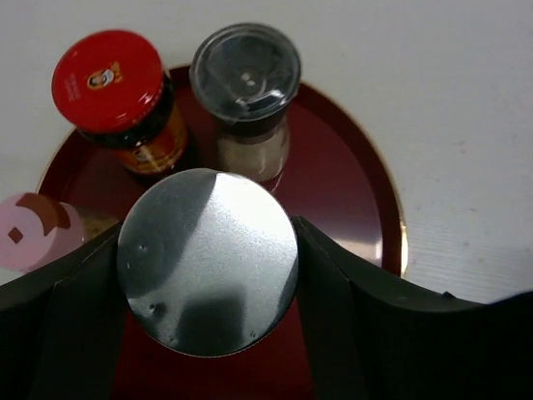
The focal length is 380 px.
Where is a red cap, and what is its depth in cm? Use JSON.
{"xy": [109, 77], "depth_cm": 21.5}
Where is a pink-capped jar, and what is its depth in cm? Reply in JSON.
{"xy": [34, 228], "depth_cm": 22.1}
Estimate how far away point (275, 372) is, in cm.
28.2
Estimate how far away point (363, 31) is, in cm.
36.9
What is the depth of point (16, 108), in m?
0.380
